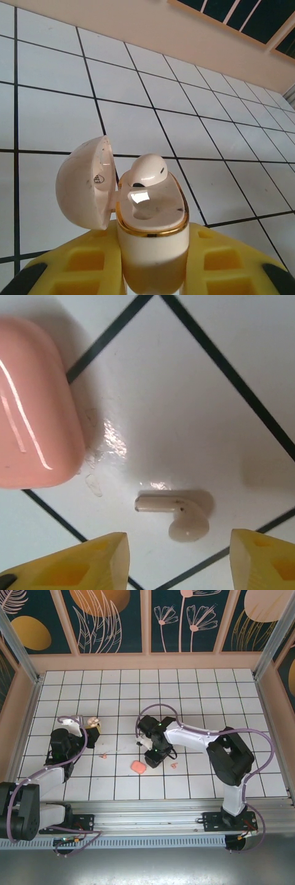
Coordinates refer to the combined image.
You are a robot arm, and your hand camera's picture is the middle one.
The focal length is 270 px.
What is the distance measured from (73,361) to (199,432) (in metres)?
0.053

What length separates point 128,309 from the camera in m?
0.092

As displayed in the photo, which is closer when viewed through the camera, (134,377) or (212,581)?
(134,377)

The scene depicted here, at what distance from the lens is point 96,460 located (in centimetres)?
11.6

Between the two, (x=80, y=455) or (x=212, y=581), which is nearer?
(x=80, y=455)

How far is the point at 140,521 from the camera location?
0.124m

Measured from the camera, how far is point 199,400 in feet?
0.324

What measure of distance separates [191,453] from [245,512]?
3.5cm

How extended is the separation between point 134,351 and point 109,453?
0.136 ft

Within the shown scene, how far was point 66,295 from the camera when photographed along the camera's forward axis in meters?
0.095

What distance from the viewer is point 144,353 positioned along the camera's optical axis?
0.316 ft

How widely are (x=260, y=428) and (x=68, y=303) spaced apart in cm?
8.1

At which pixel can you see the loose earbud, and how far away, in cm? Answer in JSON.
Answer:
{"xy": [180, 512], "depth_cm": 11.1}

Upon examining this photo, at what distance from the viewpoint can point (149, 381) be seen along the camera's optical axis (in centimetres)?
10.0

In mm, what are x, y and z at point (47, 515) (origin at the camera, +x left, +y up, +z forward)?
(47, -34, 132)

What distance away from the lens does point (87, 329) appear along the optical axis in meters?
0.097

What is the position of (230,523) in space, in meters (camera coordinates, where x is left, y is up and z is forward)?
(-0.036, -0.035, 0.115)

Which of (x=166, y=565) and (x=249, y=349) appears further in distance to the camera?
(x=166, y=565)
